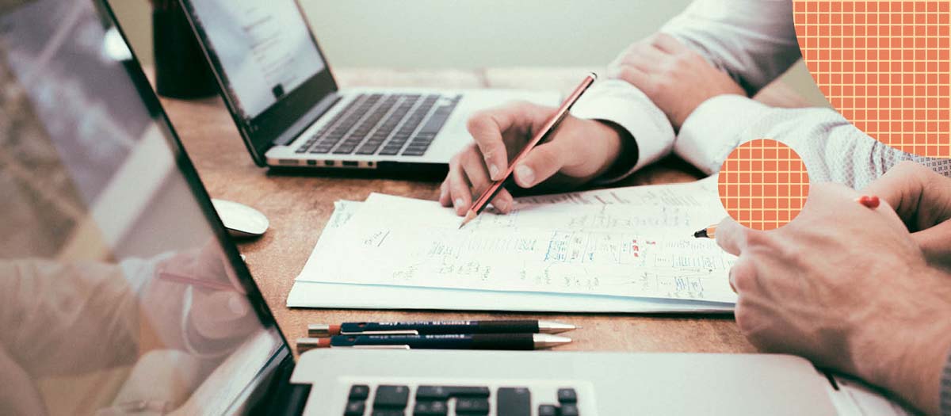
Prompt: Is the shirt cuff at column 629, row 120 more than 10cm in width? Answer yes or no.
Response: no

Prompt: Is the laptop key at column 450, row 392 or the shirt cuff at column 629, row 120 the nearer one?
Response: the laptop key

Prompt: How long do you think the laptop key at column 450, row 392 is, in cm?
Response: 3.1cm

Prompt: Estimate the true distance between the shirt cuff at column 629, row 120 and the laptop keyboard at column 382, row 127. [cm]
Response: 21.3cm

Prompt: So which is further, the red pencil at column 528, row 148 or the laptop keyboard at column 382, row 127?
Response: the laptop keyboard

